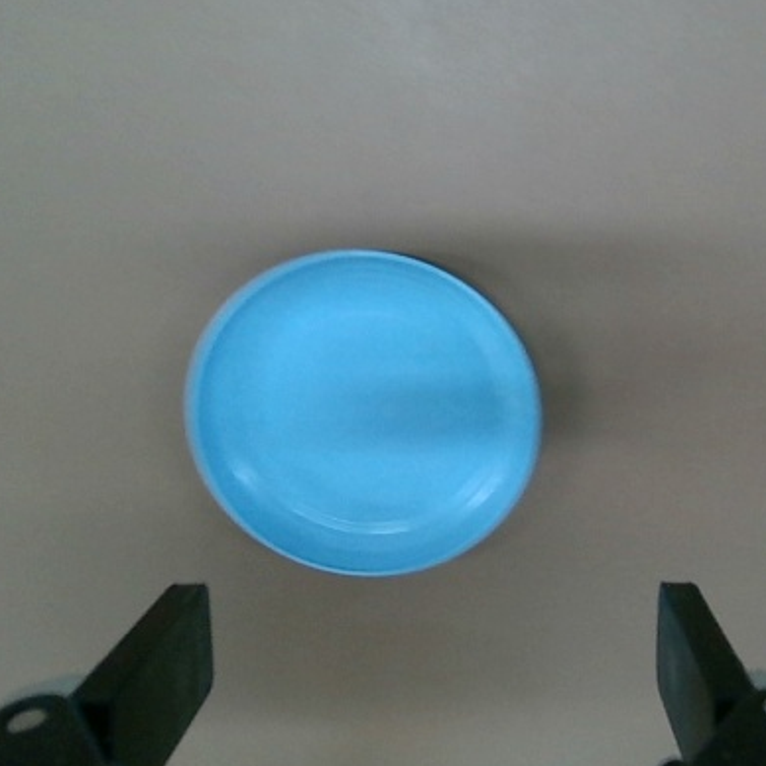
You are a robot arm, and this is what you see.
How far is the blue plate seen at (363, 396) from the end of the gripper fingers?
0.292 m.
